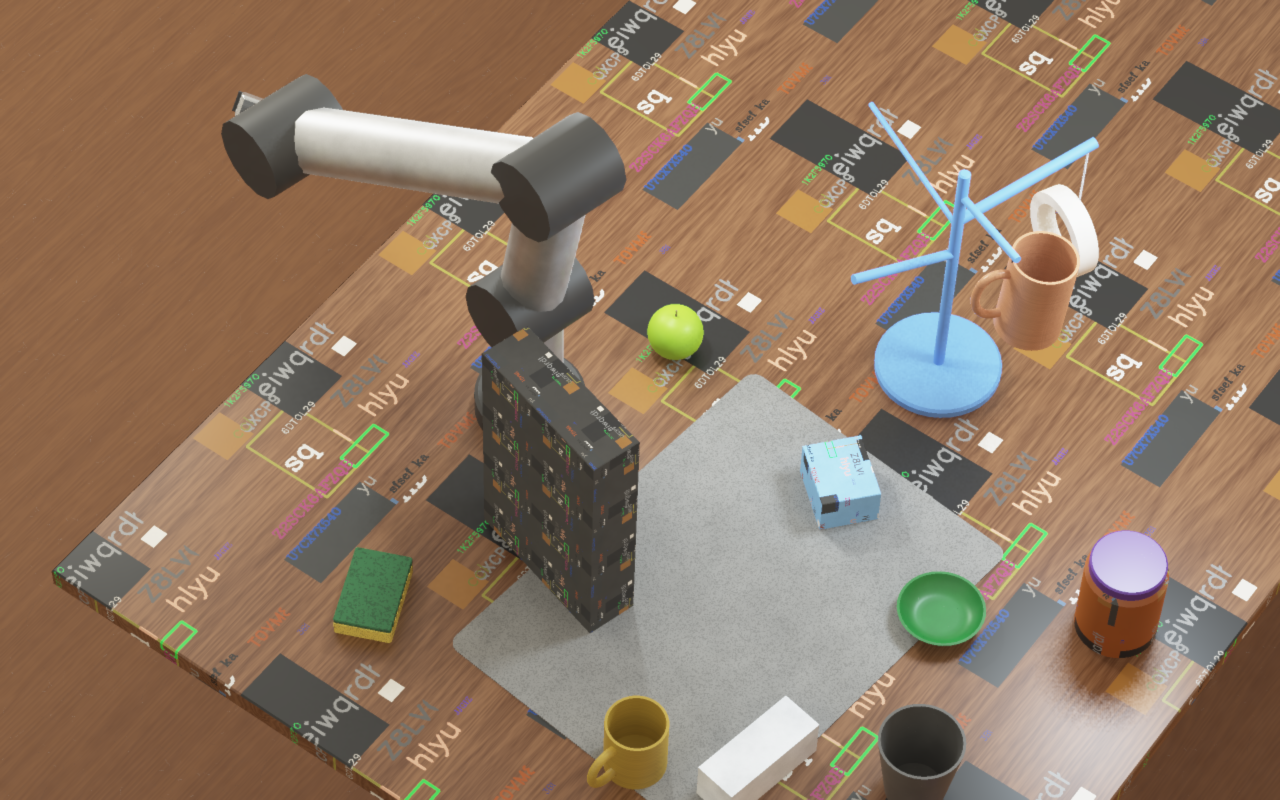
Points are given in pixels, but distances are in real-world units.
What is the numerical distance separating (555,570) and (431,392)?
12.34 inches

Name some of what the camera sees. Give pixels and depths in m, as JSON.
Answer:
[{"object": "box", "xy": [840, 482], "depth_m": 4.172}]

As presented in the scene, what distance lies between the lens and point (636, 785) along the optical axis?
3.98m

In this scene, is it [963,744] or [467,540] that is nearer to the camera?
[963,744]

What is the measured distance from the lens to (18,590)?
4.89 meters

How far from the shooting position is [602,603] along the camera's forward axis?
407.5 centimetres

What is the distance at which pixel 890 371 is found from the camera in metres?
4.31

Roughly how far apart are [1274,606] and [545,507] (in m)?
1.29

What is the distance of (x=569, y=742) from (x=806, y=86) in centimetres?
96.4

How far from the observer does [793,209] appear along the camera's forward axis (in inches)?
175.94

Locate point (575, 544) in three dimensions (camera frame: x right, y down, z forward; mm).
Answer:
(-67, 151, 4008)

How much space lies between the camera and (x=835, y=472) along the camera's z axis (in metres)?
4.18

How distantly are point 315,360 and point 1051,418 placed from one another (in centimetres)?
83.0

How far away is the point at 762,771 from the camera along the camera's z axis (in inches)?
155.36

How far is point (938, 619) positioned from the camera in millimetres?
4121

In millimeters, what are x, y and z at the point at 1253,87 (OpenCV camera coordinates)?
(737, -375, 4600)

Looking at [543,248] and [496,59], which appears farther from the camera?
[496,59]

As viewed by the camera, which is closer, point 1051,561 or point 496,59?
point 1051,561
